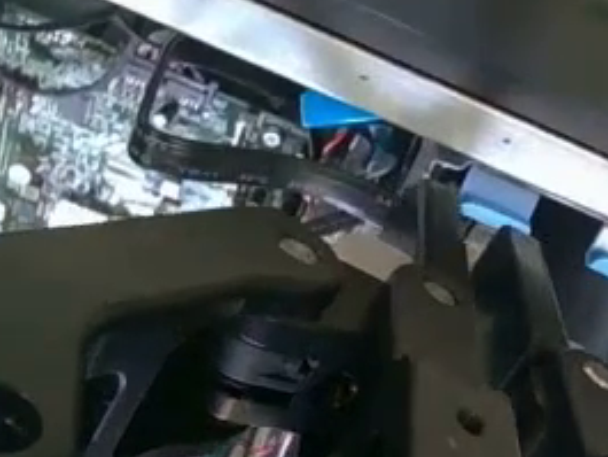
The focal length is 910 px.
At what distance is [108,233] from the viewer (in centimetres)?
9.8

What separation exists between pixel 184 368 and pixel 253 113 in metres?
0.24

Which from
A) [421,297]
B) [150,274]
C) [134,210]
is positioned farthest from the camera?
[134,210]

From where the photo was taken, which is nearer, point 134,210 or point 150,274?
point 150,274

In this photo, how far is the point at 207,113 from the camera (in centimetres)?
34.6

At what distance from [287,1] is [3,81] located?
0.739 feet

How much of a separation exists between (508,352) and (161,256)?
55 mm

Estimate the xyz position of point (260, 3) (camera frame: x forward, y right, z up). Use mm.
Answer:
(159, -7, 38)

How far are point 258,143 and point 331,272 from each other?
236 millimetres

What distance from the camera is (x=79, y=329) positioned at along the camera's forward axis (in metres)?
0.08

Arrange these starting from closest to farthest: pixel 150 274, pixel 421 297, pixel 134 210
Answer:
1. pixel 150 274
2. pixel 421 297
3. pixel 134 210

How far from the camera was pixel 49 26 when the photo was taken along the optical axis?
33.8cm

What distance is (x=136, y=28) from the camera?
322mm

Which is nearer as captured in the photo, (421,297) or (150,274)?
(150,274)

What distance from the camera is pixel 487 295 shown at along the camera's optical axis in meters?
0.14

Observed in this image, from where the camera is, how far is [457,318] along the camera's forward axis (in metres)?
0.12

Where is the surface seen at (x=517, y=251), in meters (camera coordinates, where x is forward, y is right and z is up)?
(0.149, 0.036, -0.004)

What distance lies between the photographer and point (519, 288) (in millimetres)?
138

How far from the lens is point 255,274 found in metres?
0.10

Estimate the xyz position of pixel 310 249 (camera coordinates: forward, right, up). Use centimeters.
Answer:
(11.7, 0.1, -0.3)

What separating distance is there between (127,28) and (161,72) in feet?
0.06

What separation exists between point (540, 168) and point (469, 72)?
0.02m
